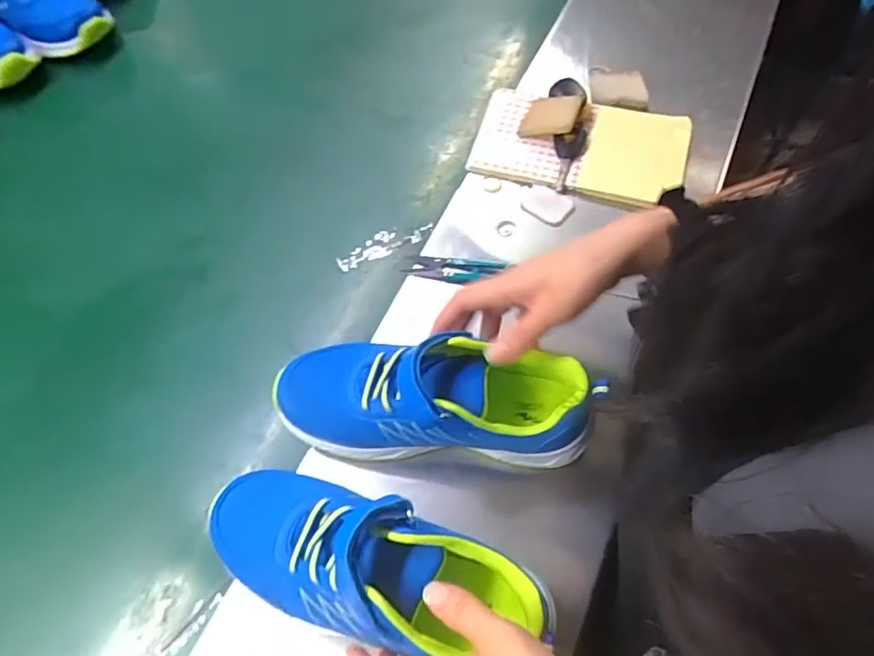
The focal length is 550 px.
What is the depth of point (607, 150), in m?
0.567
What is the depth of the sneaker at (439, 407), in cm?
40.4
